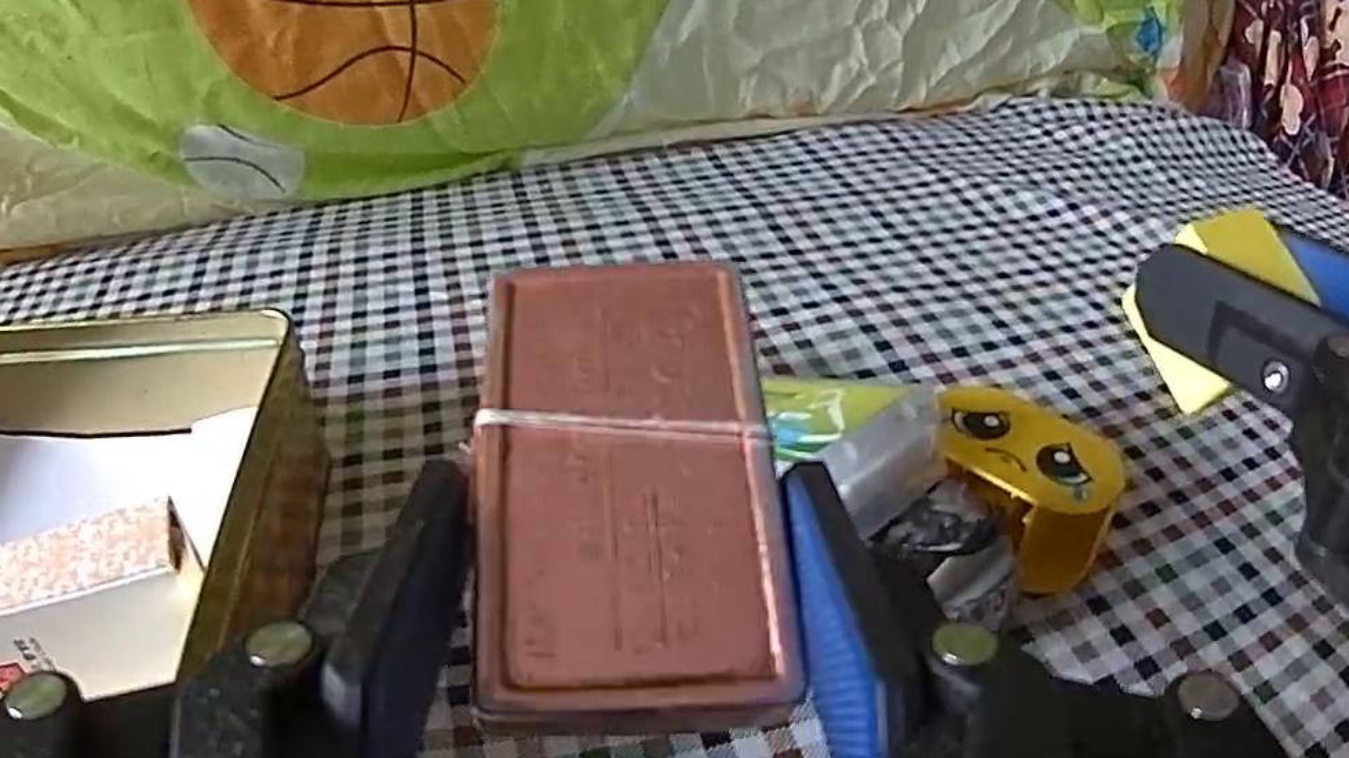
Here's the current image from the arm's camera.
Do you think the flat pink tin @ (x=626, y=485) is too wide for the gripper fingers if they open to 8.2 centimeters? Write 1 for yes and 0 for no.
0
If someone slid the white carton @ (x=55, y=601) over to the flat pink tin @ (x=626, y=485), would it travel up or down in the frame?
up
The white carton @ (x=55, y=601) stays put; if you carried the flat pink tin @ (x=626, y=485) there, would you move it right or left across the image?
left
